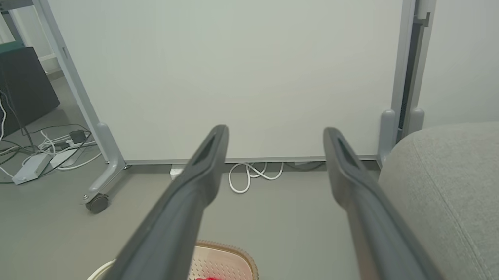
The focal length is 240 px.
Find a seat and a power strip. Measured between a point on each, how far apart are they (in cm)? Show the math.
Seat: pixel (486, 182), depth ≈ 28.1 cm
Power strip: pixel (32, 162), depth ≈ 107.2 cm
Difference across the image ≈ 140.6 cm
Depth difference = 107.2 - 28.1 = 79.1 cm
Distance = sqrt(difference across the image^2 + depth difference^2) = sqrt(140.6^2 + 79.1^2) = 161.3 cm
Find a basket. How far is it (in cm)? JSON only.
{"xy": [220, 260], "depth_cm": 47.7}
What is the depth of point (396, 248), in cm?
5.7
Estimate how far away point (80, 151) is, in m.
1.163
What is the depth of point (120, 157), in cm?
90.5
